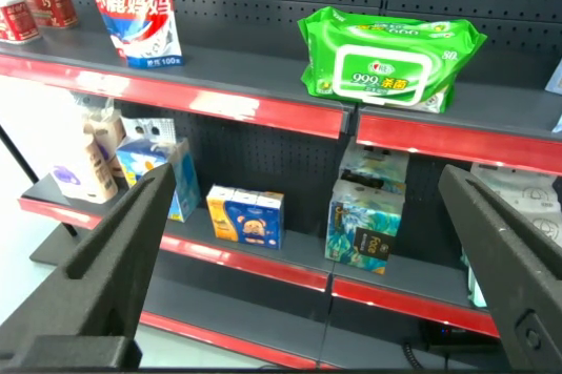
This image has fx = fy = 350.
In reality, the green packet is 10.8cm wide.
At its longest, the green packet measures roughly 18.7cm.
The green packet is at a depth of 42.1cm.
